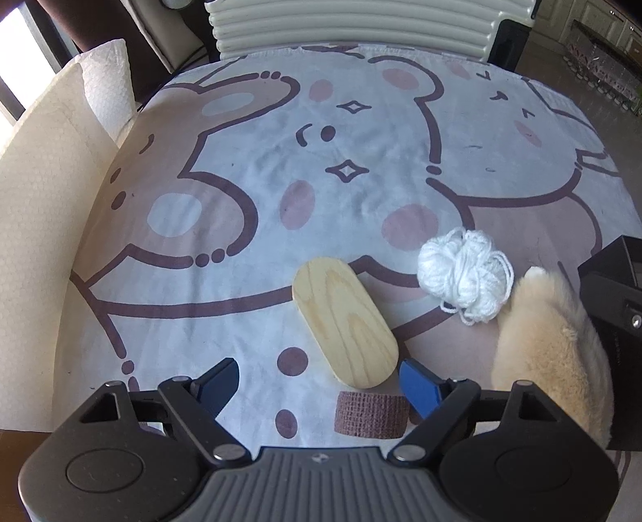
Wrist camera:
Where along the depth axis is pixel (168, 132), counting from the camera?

322 mm.

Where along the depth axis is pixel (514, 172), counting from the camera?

266 mm.

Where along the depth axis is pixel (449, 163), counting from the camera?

269 mm.

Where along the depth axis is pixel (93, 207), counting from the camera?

293 mm.

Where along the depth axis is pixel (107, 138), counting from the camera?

322 mm.

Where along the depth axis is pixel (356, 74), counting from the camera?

337 mm.

